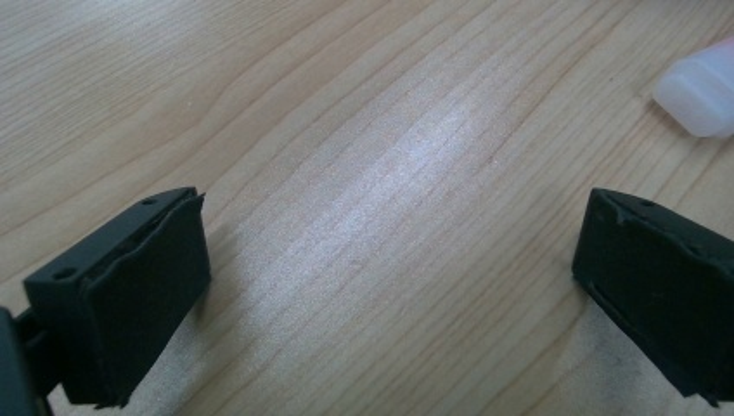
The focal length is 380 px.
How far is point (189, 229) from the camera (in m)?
0.077
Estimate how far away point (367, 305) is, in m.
0.094
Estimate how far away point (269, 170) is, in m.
0.107
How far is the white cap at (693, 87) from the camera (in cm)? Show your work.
Real span: about 2.3 cm
Edge pixels: (693, 54), (693, 134)
Span in the image = 134 - 54 = 80 px
Depth = focal length * real span / span in the image = 380 * 2.3 / 80 = 10.9 cm
